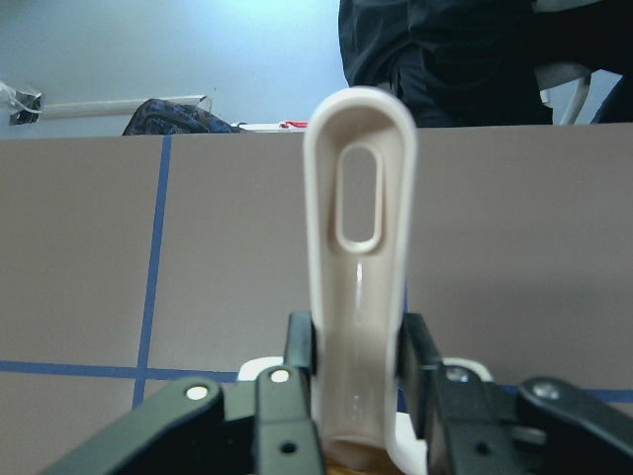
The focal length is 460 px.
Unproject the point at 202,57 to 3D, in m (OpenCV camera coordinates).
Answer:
(-0.390, -0.584, 1.502)

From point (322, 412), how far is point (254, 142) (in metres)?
0.338

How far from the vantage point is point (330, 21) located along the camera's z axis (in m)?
1.479

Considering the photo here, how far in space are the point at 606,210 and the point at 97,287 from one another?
0.466 m

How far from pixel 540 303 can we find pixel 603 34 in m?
0.590

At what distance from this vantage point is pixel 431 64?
25.18 inches

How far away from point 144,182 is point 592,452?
447 millimetres

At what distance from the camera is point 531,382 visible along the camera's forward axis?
10.4 centimetres

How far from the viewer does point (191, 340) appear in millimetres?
408

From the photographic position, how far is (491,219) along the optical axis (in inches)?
15.88

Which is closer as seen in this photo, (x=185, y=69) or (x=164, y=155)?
(x=164, y=155)

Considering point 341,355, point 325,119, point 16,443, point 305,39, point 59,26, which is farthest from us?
point 59,26

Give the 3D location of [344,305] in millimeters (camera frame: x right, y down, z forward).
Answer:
(8, 24, 157)

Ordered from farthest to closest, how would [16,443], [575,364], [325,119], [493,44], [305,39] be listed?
[305,39]
[493,44]
[16,443]
[575,364]
[325,119]

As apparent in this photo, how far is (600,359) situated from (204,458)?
36.1 cm

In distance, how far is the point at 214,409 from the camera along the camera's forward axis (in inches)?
3.83

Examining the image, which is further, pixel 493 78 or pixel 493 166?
pixel 493 78

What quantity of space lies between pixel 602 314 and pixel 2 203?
58.0cm

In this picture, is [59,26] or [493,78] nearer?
[493,78]

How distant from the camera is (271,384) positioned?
0.102 m

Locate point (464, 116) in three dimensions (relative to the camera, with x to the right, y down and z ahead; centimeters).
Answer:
(20.7, -17.2, 65.8)

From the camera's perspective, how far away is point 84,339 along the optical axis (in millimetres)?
421

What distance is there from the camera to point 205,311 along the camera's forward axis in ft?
1.358
